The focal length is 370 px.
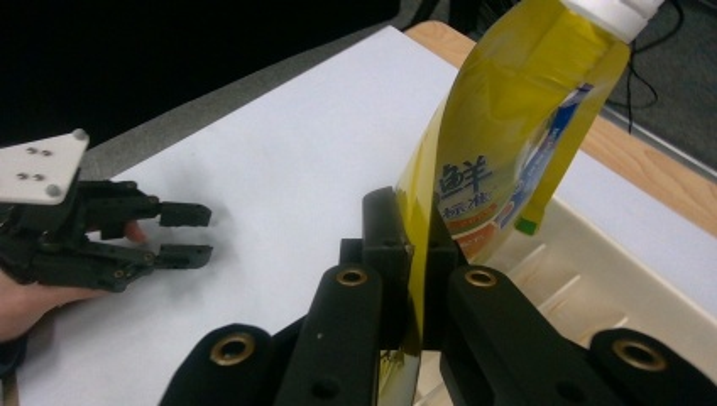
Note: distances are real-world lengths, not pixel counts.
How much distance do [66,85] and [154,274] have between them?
36.49 inches

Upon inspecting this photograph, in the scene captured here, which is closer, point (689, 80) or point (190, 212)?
point (190, 212)

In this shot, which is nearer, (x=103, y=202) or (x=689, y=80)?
(x=103, y=202)

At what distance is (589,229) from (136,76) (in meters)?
1.169

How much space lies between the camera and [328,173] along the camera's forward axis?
0.361 m

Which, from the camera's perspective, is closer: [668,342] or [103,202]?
[668,342]

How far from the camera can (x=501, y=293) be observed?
6.8 centimetres

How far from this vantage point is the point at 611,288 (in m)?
0.206

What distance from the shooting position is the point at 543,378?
0.049m

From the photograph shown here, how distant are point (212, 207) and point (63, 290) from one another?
0.436 feet

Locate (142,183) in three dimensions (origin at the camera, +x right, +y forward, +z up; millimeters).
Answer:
(-227, 387, 20)

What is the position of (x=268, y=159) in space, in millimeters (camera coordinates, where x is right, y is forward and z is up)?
(-93, 381, 44)

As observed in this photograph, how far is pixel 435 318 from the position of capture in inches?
3.19

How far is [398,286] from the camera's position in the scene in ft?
0.264

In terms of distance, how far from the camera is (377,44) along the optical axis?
452 millimetres

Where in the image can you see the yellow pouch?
[506, 136]

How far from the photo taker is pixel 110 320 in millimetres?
309

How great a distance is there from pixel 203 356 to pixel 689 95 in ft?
5.015
